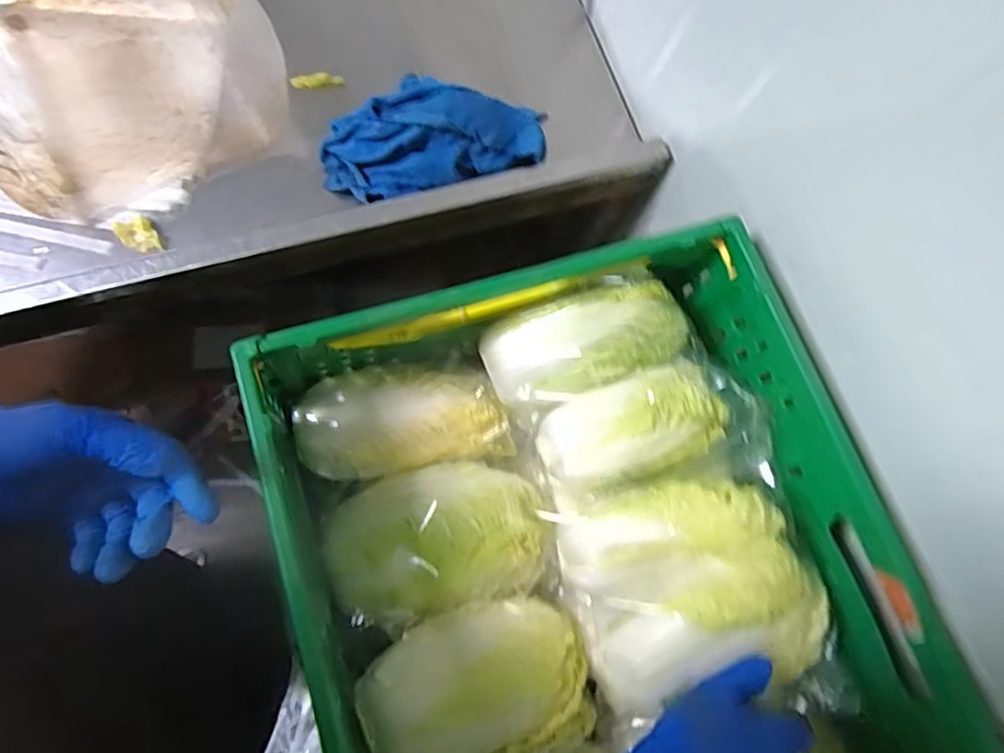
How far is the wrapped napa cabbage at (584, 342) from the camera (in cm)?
51.2
